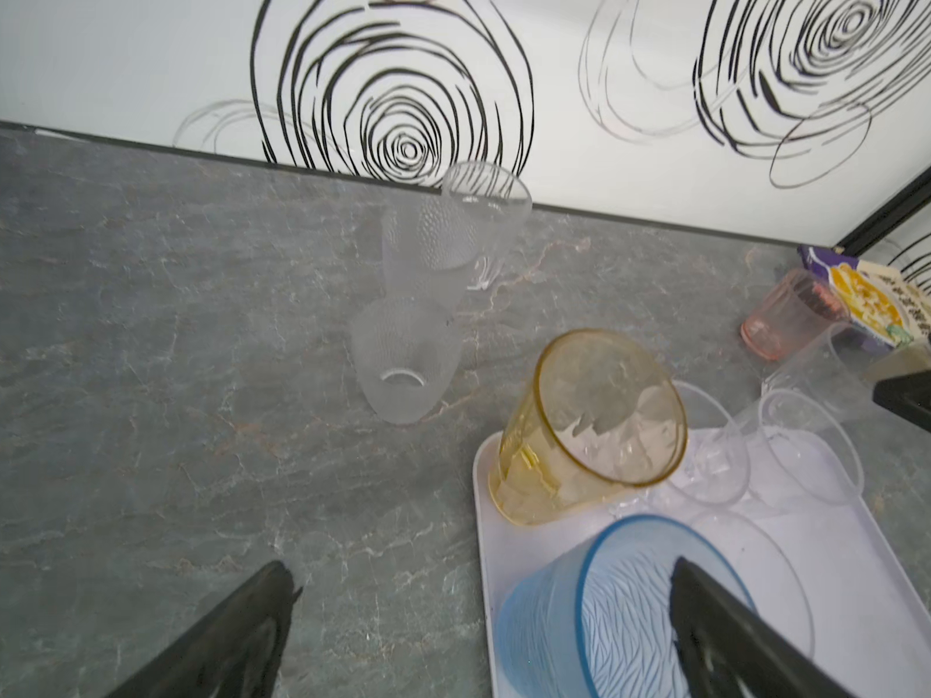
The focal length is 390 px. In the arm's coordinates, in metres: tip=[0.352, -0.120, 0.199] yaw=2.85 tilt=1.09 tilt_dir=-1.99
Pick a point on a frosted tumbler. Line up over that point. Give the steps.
Frosted tumbler: at (549, 641)
Going straight down, the gripper lands at: (402, 622)
Error right in the picture: about 0.051 m
Error up in the picture: about -0.011 m
Picture right, in the arm's axes = (cos(yaw), sin(yaw)) = (cos(2.85), sin(2.85)) = (-0.958, 0.287)
Picture up, in the arm's axes = (-sin(yaw), cos(yaw)) = (-0.287, -0.958)
Move = error right * picture right + error up * picture up = 0.051 * (-0.958, 0.287) + (-0.011) * (-0.287, -0.958) = (-0.046, 0.025) m
Goal = tip + move = (0.352, -0.120) + (-0.046, 0.025) = (0.306, -0.095) m
Distance to move = sqrt((-0.046)^2 + 0.025^2) = 0.052 m
Lined up before the move (within 0.02 m)? 0.052 >= 0.02, so no
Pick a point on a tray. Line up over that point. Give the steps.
Tray: at (883, 651)
Going straight down, the gripper lands at: (402, 622)
Error right in the picture: about 0.385 m
Error up in the picture: about -0.016 m
Picture right, in the arm's axes = (cos(yaw), sin(yaw)) = (cos(2.85), sin(2.85)) = (-0.958, 0.287)
Picture up, in the arm's axes = (-sin(yaw), cos(yaw)) = (-0.287, -0.958)
Move = error right * picture right + error up * picture up = 0.385 * (-0.958, 0.287) + (-0.016) * (-0.287, -0.958) = (-0.364, 0.126) m
Goal = tip + move = (0.352, -0.120) + (-0.364, 0.126) = (-0.012, 0.006) m
Distance to move = sqrt((-0.364)^2 + 0.126^2) = 0.385 m
Lined up before the move (within 0.02 m)? 0.385 >= 0.02, so no
